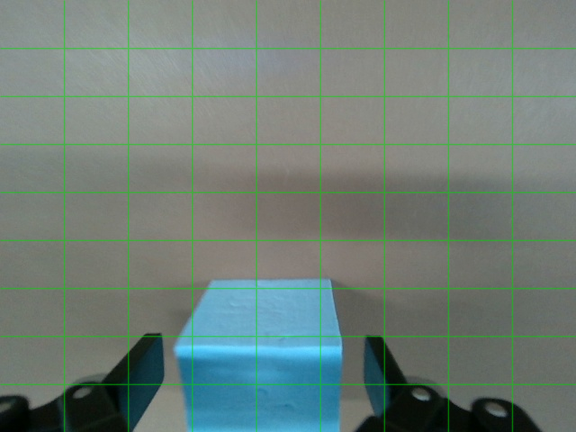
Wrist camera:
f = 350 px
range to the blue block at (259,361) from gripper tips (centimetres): 4.3
